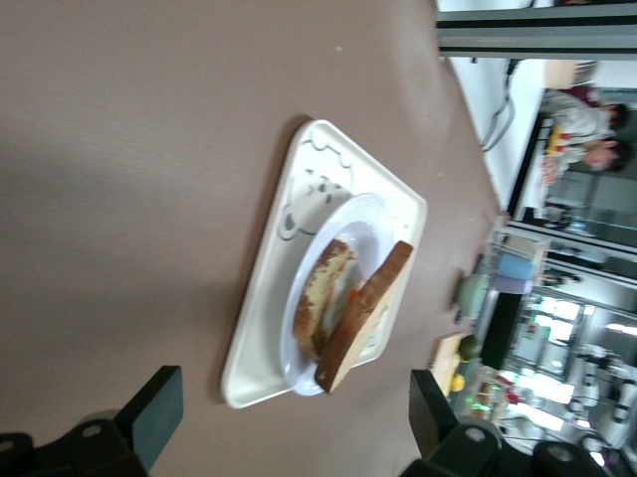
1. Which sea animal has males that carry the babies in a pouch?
The seahorse
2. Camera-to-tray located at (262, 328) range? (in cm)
approximately 35.5 centimetres
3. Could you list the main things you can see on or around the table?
Tray, oval plate, bread, black gripper jaws, people in the background
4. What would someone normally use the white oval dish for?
It is normally used for holding or serving food.
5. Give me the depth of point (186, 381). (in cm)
approximately 29.5 centimetres
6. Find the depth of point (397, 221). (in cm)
approximately 56.8 centimetres
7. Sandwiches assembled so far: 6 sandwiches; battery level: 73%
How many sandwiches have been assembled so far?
So far, 6 sandwiches have been assembled.
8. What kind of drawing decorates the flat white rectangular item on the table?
A simple cartoon line drawing
